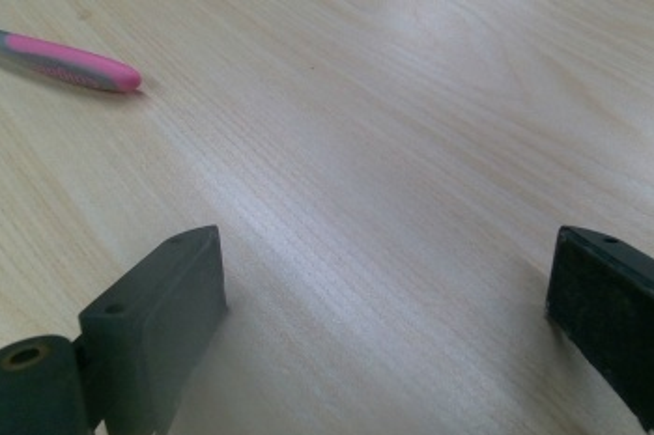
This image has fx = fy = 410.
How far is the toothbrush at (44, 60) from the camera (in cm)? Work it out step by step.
Actual size ≈ 1.1 cm
Edges: (41, 73), (49, 42)
Size in pixels = √((49 - 41)² + (73 - 42)²) = 32 px
Distance from the camera = focal length × actual size / size in pixels = 410 × 1.1 / 32 = 14.1 cm
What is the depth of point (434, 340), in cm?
9.9
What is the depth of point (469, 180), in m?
0.121
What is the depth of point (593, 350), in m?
0.077
